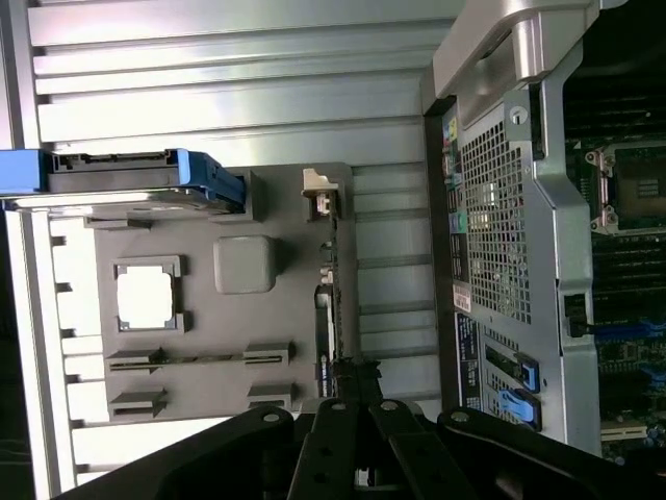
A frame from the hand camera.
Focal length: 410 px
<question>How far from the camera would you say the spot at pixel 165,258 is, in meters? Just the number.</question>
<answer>0.333</answer>
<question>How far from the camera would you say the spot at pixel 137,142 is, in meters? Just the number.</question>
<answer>0.348</answer>
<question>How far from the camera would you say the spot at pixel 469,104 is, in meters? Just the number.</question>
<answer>0.280</answer>
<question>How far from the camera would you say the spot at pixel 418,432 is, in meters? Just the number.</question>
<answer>0.093</answer>
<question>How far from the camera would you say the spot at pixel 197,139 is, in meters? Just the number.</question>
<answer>0.347</answer>
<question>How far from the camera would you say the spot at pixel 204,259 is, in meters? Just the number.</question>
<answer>0.343</answer>
